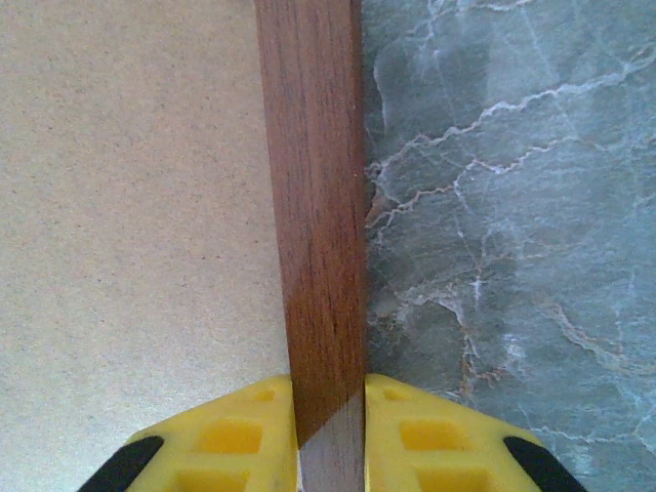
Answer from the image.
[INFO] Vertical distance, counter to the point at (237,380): 0.0 in
